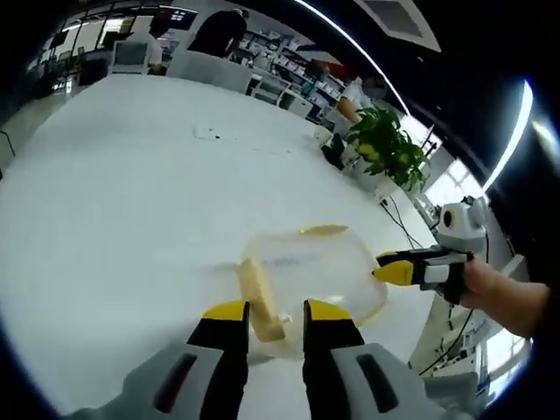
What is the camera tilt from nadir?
54°
